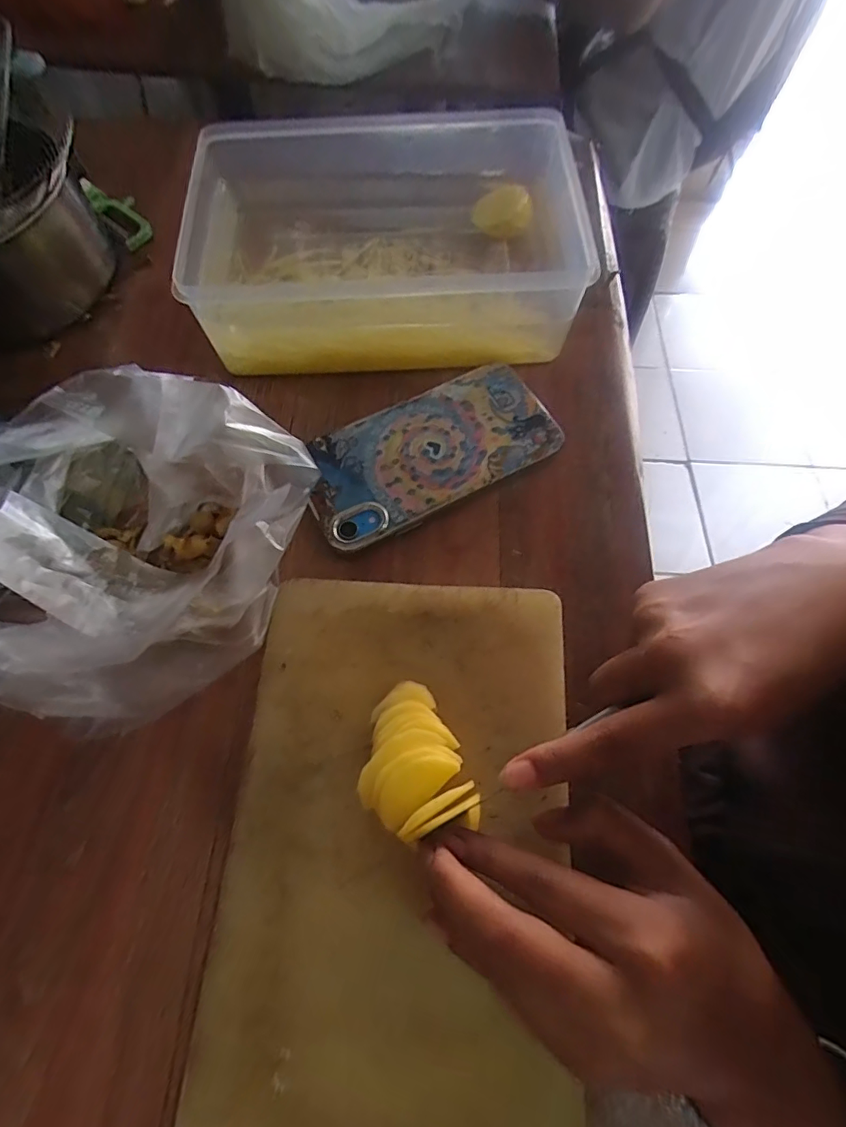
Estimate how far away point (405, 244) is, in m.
0.30
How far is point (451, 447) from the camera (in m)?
0.30
